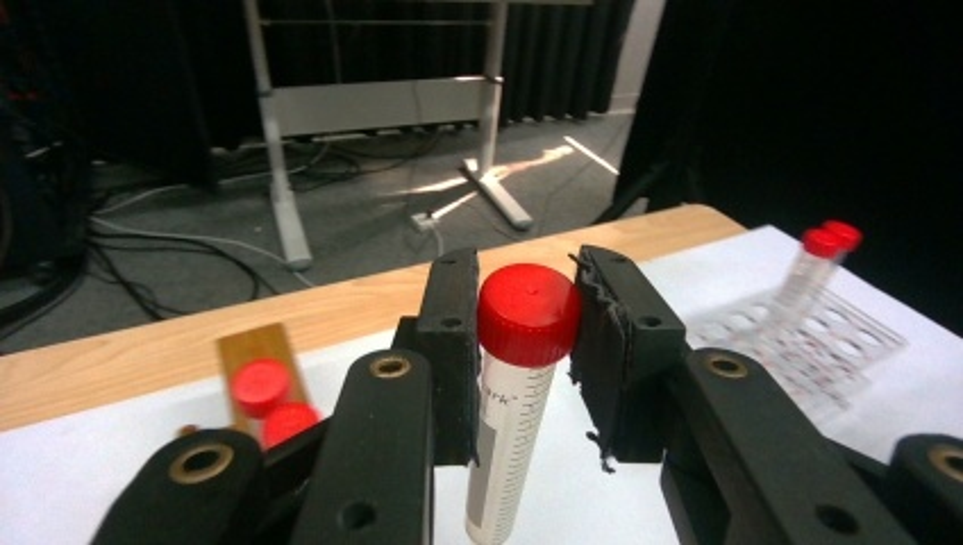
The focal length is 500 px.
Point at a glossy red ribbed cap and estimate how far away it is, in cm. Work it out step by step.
Location: (530, 303)
Endpoints: (521, 363), (535, 267)
Span in pixels = √((535 - 521)² + (363 - 267)²) = 97 px
Physical span ≈ 1.9 cm
Depth = focal length · physical span / span in pixels = 500 · 1.9 / 97 = 9.8 cm
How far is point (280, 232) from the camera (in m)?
1.510
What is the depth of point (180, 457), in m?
0.056
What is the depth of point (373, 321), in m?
0.433
